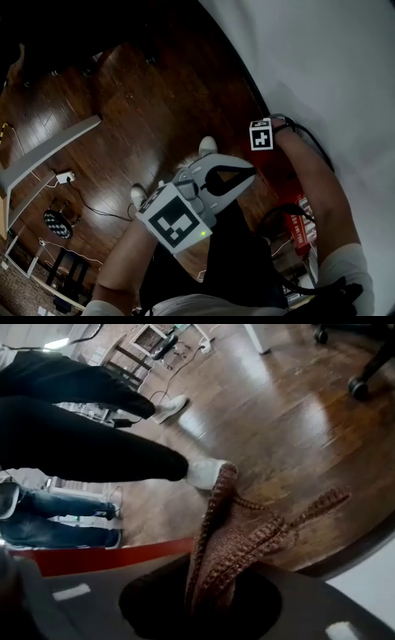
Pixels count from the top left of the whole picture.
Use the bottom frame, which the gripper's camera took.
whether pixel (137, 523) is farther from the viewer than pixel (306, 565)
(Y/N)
Y

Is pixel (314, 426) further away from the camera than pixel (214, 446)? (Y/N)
N

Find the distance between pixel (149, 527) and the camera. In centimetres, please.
60.8 cm

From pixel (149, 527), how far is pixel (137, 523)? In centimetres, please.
13.8 cm

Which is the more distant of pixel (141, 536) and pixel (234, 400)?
pixel (141, 536)

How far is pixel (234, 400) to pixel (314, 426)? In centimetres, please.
30.2 cm

